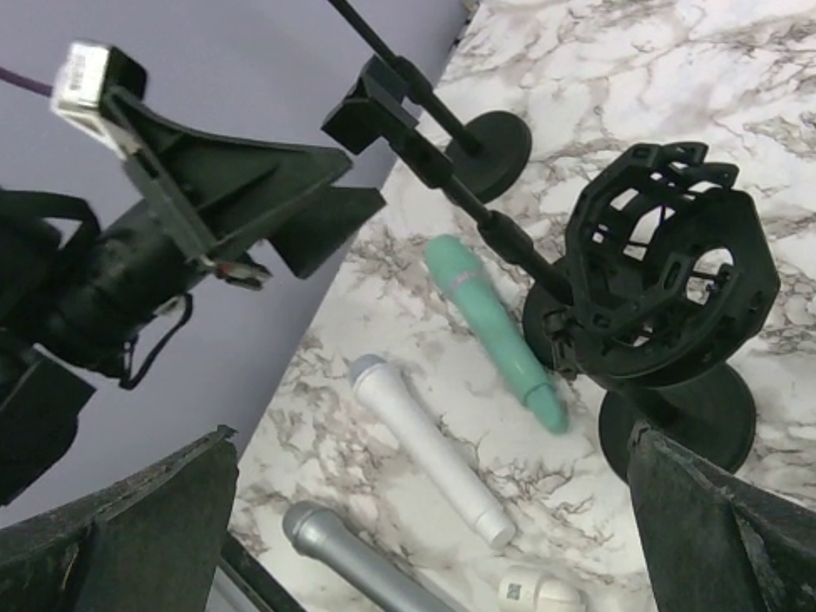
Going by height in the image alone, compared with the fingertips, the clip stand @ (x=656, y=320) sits higher.
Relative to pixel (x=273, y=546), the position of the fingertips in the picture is higher.
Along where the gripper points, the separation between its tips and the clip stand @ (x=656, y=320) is 96 mm.
